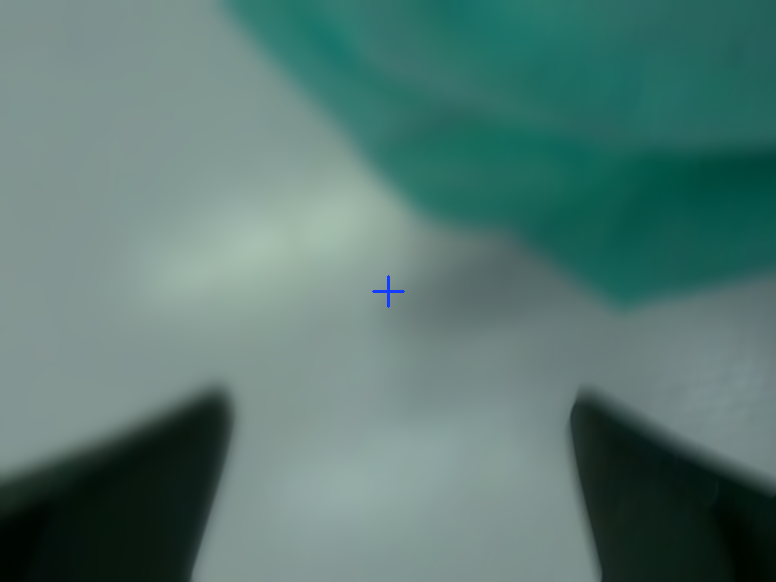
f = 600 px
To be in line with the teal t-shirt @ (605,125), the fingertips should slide 2.6in right.
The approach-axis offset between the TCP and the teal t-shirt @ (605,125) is 3.9in.
